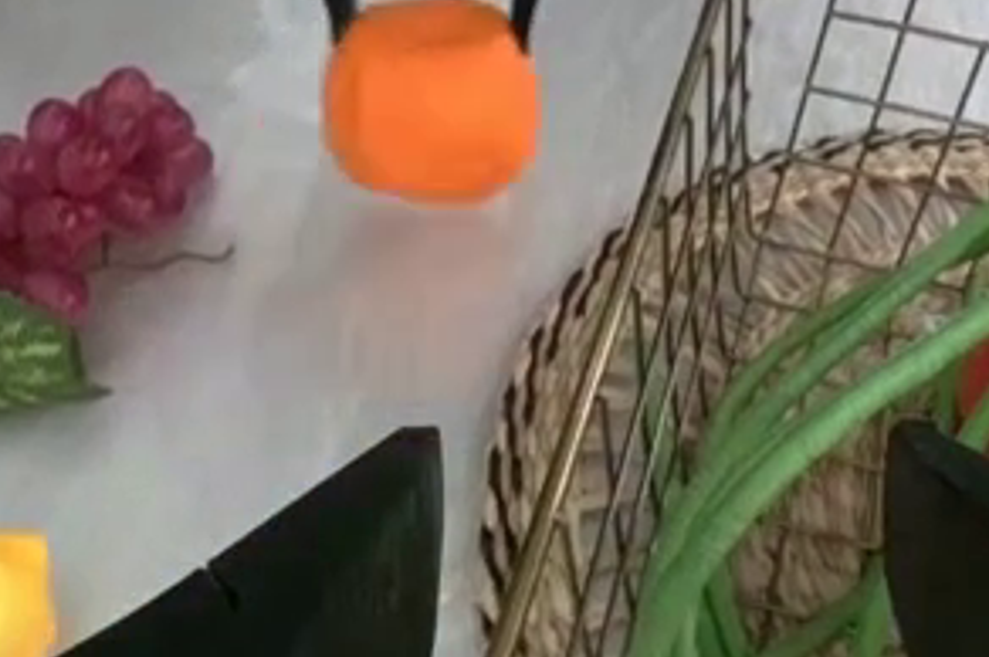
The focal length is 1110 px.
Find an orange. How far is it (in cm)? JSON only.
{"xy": [428, 72], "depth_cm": 37.1}
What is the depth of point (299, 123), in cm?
43.6
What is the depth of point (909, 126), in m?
0.47
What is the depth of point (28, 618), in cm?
27.0
